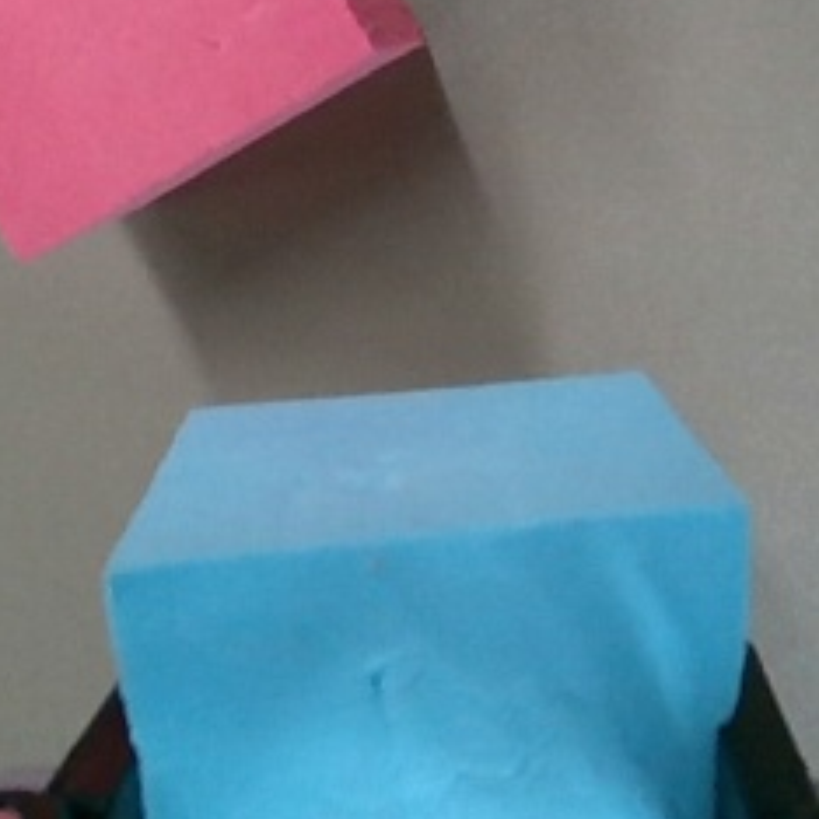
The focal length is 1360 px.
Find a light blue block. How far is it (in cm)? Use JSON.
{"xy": [428, 628], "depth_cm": 12.9}
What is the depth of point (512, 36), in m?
0.246
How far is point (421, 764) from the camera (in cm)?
13.0
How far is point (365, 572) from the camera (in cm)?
12.7
